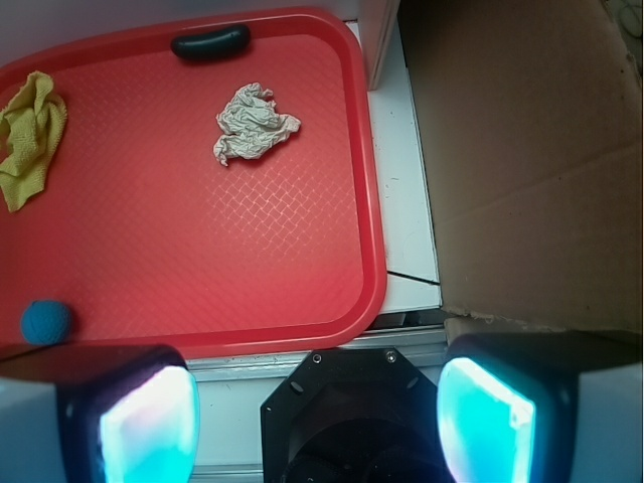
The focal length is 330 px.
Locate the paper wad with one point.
x=252, y=124
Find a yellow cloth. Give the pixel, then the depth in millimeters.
x=31, y=136, 285 mm
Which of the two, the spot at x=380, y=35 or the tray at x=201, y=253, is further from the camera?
tray at x=201, y=253
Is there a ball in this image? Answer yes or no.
Yes.
